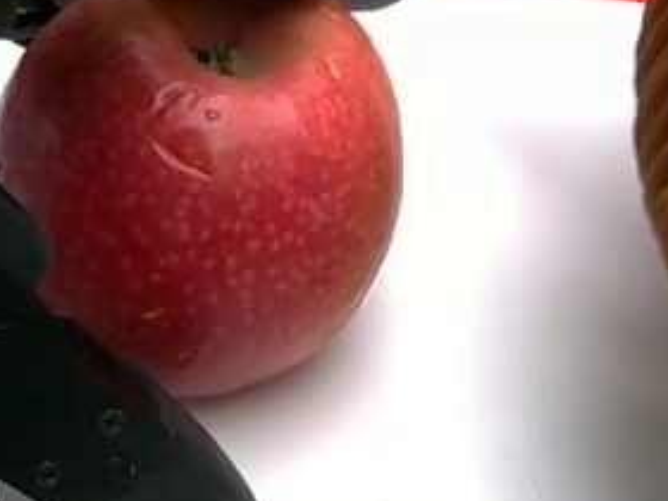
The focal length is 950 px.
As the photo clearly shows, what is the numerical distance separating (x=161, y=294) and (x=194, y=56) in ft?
0.109

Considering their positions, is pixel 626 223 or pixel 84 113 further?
pixel 626 223

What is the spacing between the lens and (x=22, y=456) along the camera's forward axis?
9.8 cm

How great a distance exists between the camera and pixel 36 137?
12.5 cm

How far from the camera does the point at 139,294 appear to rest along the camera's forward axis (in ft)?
0.414

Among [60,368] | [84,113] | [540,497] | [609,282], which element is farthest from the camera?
[609,282]

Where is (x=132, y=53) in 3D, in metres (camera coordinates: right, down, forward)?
(-0.027, -0.027, 0.124)

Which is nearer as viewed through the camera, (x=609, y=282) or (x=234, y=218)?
(x=234, y=218)

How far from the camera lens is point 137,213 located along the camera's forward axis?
0.122 metres

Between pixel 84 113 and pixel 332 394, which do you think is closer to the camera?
pixel 84 113

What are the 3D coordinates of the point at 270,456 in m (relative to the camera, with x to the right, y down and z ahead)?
(-0.010, 0.032, 0.153)

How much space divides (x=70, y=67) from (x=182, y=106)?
1.7 cm

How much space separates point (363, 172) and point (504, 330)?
51 millimetres

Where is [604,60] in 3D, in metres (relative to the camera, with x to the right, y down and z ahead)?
(0.065, -0.046, 0.234)

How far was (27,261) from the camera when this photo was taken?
9.4 centimetres

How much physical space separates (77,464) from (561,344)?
96 mm

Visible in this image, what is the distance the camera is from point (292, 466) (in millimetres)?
152

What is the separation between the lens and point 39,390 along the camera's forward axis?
0.095 metres

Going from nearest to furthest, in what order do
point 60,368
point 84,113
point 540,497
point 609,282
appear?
point 60,368 < point 84,113 < point 540,497 < point 609,282

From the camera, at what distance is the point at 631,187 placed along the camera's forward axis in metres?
0.200

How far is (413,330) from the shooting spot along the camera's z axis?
0.172 m

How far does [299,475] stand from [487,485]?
0.028 meters

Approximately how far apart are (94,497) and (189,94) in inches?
2.05
